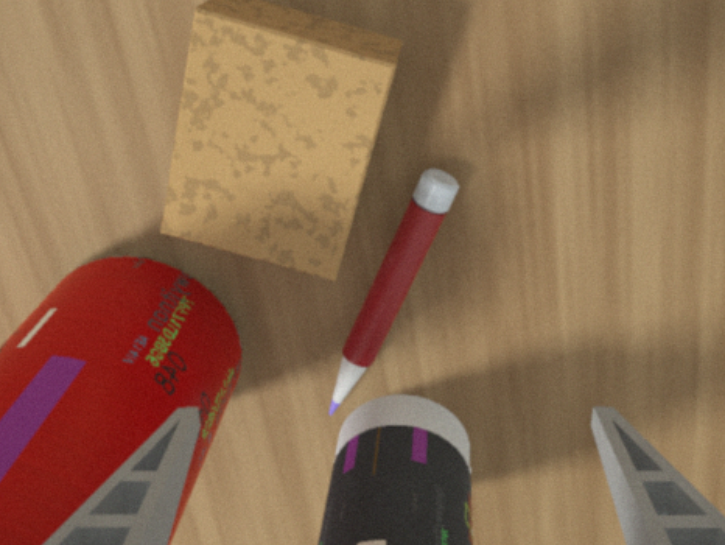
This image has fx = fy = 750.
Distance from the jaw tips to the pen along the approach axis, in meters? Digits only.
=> 0.074
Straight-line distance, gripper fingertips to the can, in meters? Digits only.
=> 0.079
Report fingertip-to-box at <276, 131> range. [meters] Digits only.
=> 0.076
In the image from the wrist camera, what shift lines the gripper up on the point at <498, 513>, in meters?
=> 0.039 right, 0.113 down
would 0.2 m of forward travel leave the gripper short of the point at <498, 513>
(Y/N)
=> N
